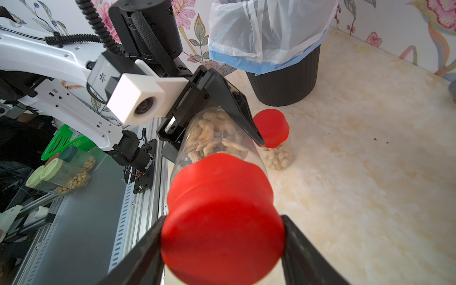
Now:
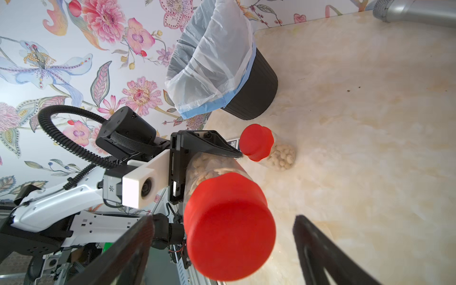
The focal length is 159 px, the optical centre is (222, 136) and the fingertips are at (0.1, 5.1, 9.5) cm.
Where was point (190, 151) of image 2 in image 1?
[210, 99]
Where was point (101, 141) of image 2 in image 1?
[116, 13]
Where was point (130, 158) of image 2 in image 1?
[141, 59]
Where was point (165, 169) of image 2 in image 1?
[172, 98]
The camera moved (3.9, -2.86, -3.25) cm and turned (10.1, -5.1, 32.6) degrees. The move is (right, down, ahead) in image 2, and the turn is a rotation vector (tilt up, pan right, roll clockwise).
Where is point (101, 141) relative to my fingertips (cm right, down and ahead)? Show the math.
In image 1: (116, 13)
Lens distortion: small, but non-square pixels can throw off triangulation
Estimated depth ~ 23.7 cm
Right of the camera = (x - centre x) * depth / focal length = (101 - 222) * 23.7 / 159 = -18.0 cm
Down from the camera = (y - centre y) * depth / focal length = (141 - 136) * 23.7 / 159 = 0.7 cm
Offset = (right, down, depth) - fingertips = (-18.0, 0.7, 23.7) - (0.1, 5.1, 9.5) = (-18.1, -4.4, 14.2) cm
If I closed now, would that point be between the fingertips? no
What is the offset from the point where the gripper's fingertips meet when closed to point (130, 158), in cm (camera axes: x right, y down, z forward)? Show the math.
In image 1: (141, 59)
Lens distortion: small, but non-square pixels can throw off triangulation
Estimated depth ~ 24.2 cm
Right of the camera ~ -13.9 cm
Down from the camera ~ 3.1 cm
Offset = (right, down, depth) - fingertips = (-13.9, 3.1, 24.2) - (0.1, 5.1, 9.5) = (-14.0, -2.0, 14.7) cm
If I closed now, would that point be between the fingertips? no
